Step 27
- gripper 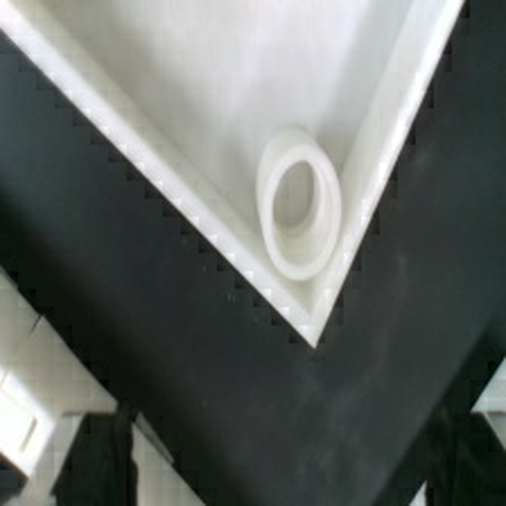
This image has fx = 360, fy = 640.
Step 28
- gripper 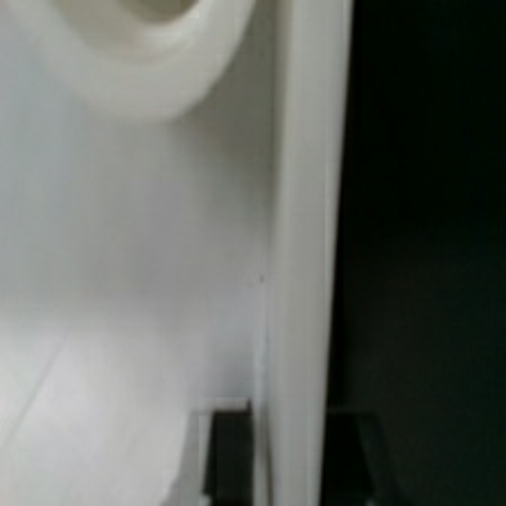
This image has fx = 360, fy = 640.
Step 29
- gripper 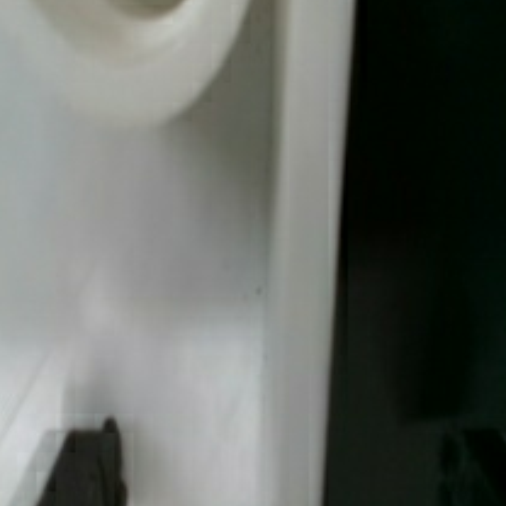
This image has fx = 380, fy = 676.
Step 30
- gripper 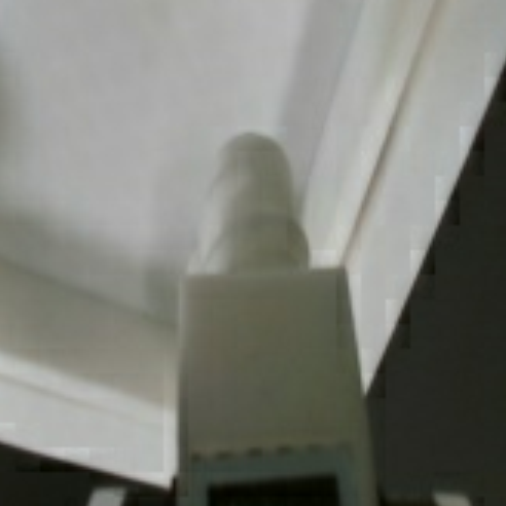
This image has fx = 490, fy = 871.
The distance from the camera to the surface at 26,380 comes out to 0.17 m.
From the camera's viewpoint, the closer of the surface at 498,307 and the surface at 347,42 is the surface at 347,42.
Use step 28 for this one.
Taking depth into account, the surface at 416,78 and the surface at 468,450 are 0.06 m apart.
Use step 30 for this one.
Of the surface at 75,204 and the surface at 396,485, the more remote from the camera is the surface at 396,485.
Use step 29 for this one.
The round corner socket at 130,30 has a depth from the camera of 0.06 m.
